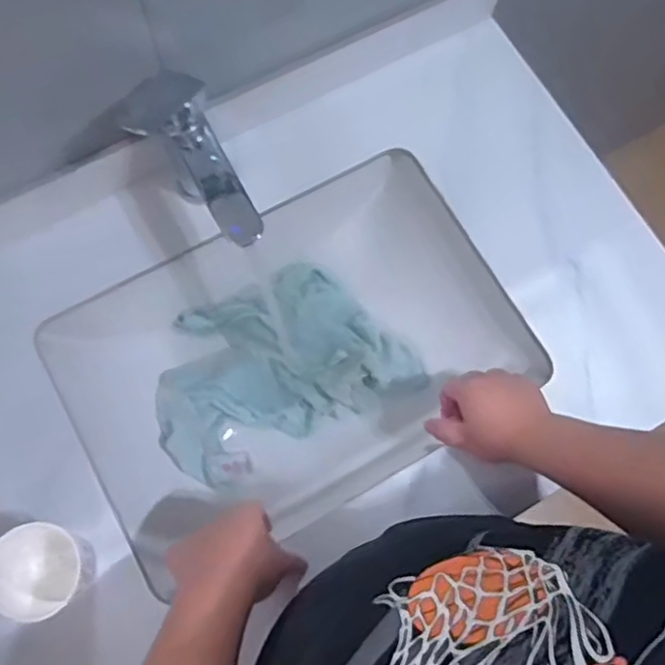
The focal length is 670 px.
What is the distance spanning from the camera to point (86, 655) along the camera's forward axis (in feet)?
1.956

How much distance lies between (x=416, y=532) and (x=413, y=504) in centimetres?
7.8

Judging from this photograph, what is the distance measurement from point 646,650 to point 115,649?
489 mm

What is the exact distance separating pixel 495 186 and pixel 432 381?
0.226m

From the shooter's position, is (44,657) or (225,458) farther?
(225,458)

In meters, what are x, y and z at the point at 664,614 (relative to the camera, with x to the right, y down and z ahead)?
(0.137, 0.116, 0.275)

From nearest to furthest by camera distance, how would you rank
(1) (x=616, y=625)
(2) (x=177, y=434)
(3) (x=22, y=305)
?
(1) (x=616, y=625) < (3) (x=22, y=305) < (2) (x=177, y=434)

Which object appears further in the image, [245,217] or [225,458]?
[225,458]

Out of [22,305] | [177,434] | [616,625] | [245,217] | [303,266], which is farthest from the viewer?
[303,266]

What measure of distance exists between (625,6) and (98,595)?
197.7cm

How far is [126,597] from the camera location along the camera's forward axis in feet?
1.982

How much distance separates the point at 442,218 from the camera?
2.373ft

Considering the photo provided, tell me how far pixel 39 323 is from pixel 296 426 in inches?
11.52

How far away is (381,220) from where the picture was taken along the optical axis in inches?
31.15

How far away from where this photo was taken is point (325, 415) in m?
0.763

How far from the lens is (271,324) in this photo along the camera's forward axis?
2.609 feet

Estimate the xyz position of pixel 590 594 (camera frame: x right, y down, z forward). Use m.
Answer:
(0.121, 0.124, 0.314)

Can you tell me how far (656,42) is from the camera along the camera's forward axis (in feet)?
6.140

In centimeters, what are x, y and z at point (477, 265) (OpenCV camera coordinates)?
(15.4, -7.2, 71.3)

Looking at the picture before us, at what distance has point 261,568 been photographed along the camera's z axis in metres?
0.532

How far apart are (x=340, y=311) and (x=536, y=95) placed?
32.9 centimetres

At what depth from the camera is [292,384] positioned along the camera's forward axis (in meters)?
0.777

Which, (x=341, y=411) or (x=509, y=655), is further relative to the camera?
(x=341, y=411)
